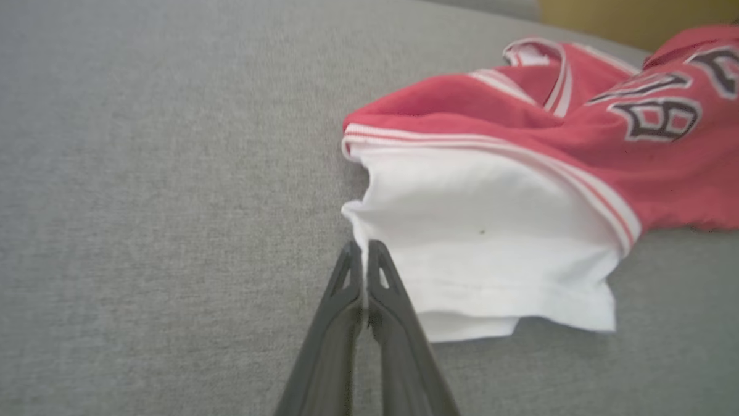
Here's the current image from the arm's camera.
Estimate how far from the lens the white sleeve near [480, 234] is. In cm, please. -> Depth: 13.5 centimeters.
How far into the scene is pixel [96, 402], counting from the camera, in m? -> About 0.086 meters.
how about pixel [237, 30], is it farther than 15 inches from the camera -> no
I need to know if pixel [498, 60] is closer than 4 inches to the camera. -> no
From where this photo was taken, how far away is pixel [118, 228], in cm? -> Roughly 11.3 centimeters.
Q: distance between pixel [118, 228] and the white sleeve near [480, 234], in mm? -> Estimated: 150 millimeters.
